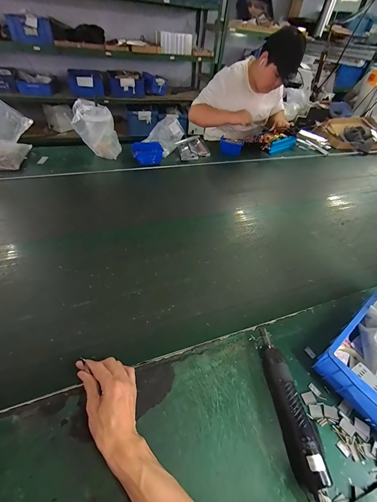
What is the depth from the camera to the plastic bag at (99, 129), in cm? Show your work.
Edges: (75, 100), (118, 155)
Actual size across the line of sight ~ 31.2 cm
Apparent size = sqrt((118 - 75)**2 + (155 - 100)**2) = 70 px
Focal length ~ 220 px
Distance from the camera = focal length * actual size / apparent size = 220 * 31.2 / 70 = 98.1 cm
